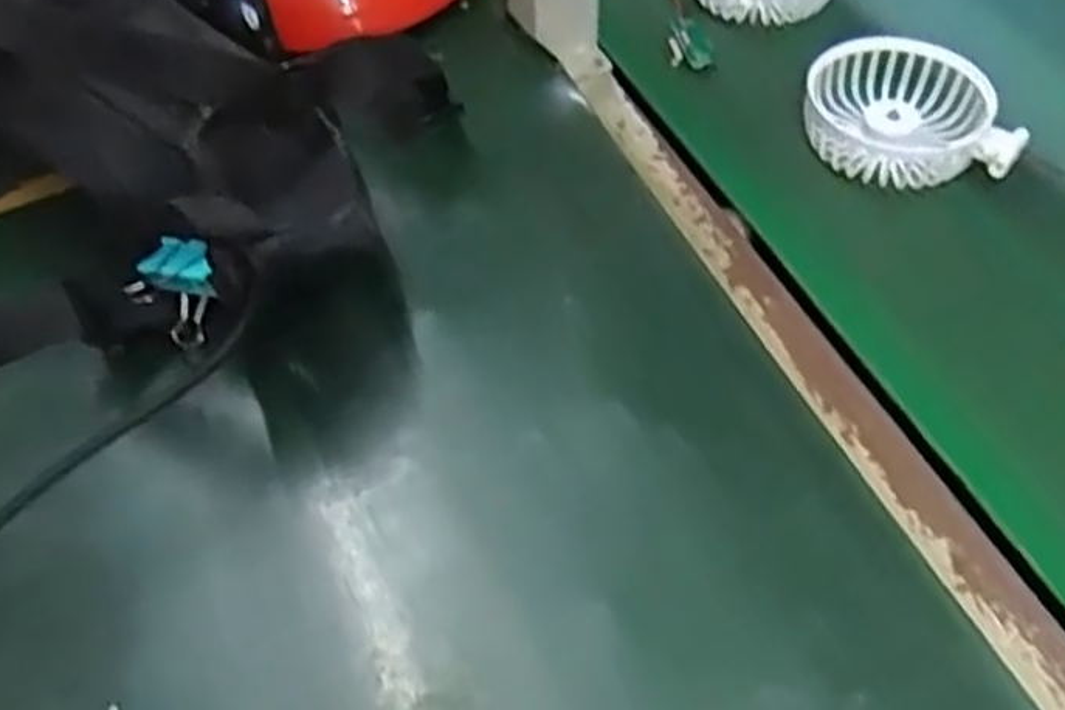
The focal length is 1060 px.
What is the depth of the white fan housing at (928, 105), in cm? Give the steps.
Endpoints: (804, 131), (1027, 132)
Actual size ≈ 11.2 cm
Apparent size = √((1027 - 804)² + (132 - 131)²) = 223 px
Depth = focal length · actual size / apparent size = 1060 · 11.2 / 223 = 53.2 cm
